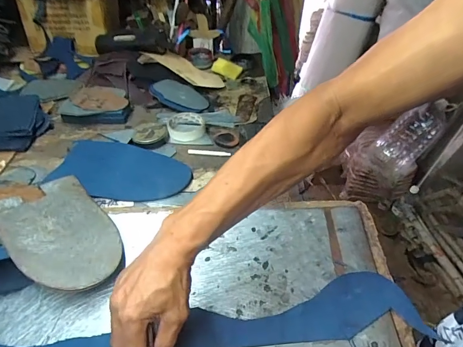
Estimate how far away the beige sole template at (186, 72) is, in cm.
95.7
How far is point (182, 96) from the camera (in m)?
0.874
